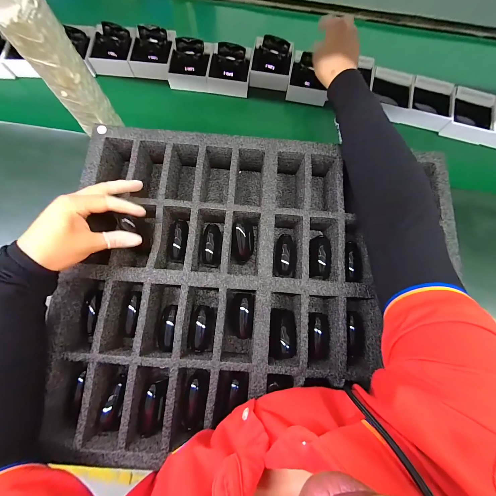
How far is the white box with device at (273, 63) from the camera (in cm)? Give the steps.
Edges: (274, 36), (267, 90)
Actual size ≈ 10.8 cm
Size in the image = sqrt((274 - 267)^2 + (90 - 36)^2) = 54 px
Focal length ≈ 240 px
Depth = focal length * actual size / size in the image = 240 * 10.8 / 54 = 48.0 cm
